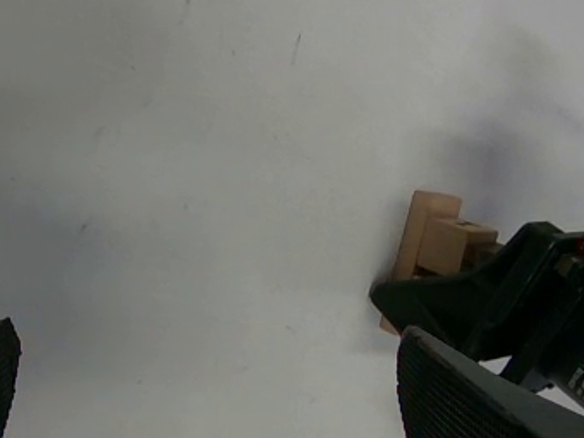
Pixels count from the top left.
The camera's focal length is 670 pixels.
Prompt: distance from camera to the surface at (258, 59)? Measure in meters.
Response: 0.319 meters.

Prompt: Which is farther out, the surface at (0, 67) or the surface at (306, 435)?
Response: The surface at (306, 435).

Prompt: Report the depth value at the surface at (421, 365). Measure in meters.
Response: 0.130 meters.

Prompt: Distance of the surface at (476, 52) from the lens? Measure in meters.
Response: 0.419 meters.

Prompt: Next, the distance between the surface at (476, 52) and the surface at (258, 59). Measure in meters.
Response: 0.163 meters.

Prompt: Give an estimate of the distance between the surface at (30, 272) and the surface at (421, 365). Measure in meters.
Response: 0.196 meters.

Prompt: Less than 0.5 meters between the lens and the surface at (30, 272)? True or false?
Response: True.

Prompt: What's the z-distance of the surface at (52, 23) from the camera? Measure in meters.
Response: 0.254 meters.

